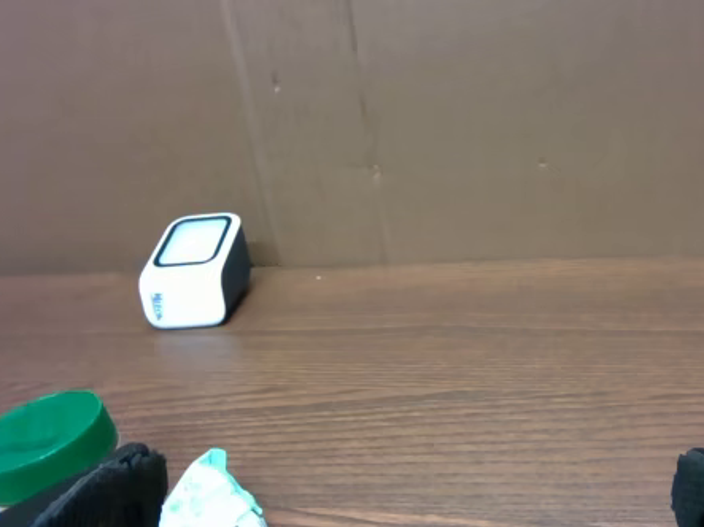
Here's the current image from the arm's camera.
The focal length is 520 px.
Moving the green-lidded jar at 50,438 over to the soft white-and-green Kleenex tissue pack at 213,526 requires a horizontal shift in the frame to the right.
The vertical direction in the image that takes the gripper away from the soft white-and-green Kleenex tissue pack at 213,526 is up.
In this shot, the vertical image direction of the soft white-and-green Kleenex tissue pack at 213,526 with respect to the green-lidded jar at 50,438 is down.
